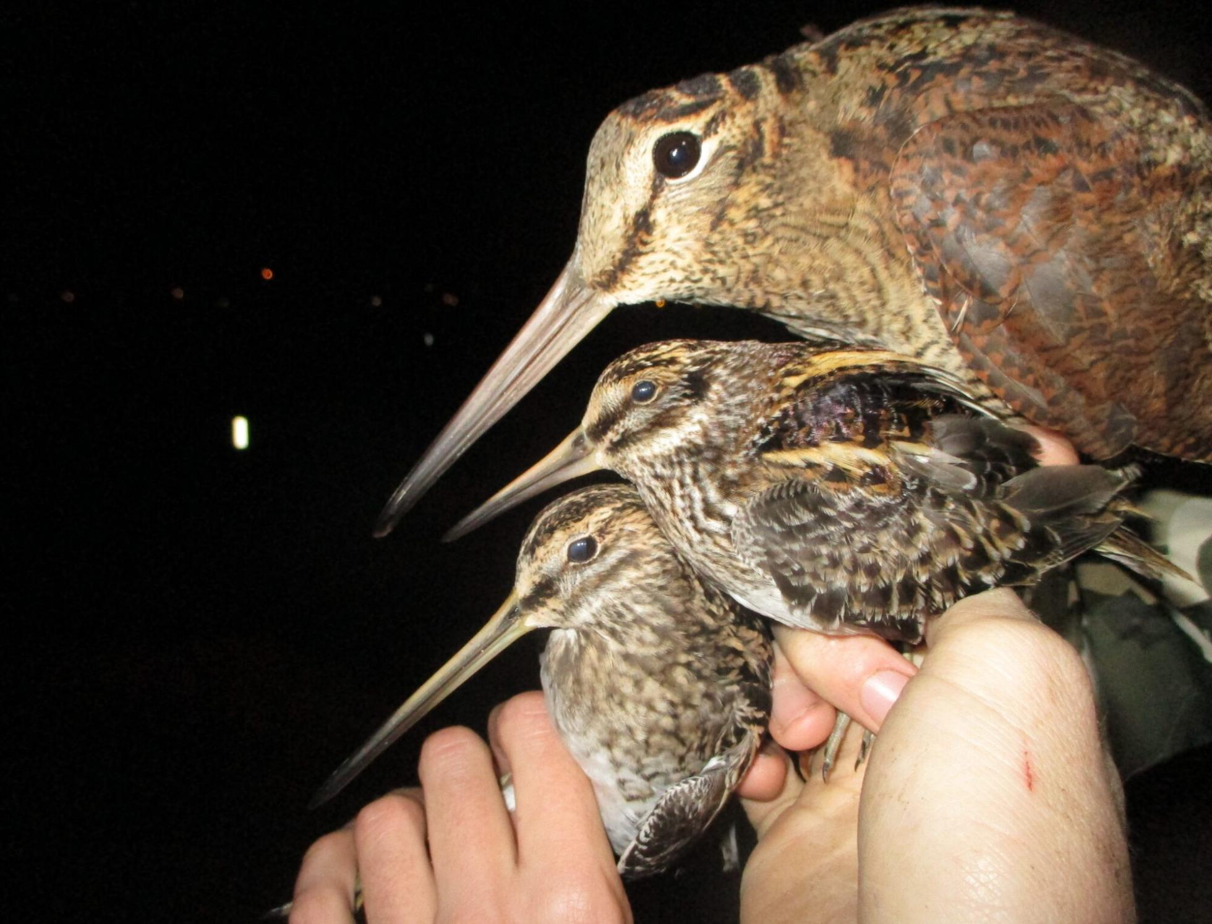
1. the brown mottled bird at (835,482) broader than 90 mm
No
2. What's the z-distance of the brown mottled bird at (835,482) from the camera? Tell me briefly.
The depth is 180 mm.
